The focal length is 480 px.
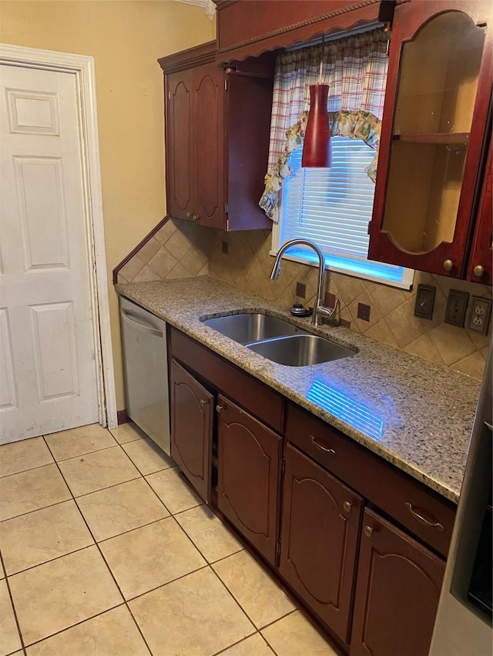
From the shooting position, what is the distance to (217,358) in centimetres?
204

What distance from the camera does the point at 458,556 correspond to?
39.9 inches

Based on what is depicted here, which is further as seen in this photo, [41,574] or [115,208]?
[115,208]

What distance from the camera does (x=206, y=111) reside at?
8.05 feet

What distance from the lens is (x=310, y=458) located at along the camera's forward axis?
162 centimetres

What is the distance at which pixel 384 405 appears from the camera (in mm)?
1529

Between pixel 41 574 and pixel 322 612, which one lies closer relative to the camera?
pixel 322 612

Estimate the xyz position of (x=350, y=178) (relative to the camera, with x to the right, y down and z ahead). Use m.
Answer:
(0.48, -0.68, 2.20)

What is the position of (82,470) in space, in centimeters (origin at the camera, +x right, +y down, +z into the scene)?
(-92, 80, 270)

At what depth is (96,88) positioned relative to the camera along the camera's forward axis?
2.61 metres

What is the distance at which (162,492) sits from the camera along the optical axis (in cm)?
254

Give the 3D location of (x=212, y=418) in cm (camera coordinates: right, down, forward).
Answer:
(-15, 41, 217)

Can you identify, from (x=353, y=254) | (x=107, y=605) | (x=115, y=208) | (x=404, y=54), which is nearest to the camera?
(x=404, y=54)

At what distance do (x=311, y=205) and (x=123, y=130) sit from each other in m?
1.19

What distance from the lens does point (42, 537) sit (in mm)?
2201

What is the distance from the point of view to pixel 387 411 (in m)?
1.50

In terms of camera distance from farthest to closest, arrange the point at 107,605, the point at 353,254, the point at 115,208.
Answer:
the point at 115,208
the point at 353,254
the point at 107,605

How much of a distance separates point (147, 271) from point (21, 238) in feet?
2.41

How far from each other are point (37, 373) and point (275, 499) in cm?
179

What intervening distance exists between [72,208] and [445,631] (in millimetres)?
2598

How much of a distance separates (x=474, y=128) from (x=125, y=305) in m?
2.13

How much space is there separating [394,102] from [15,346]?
2.36 metres
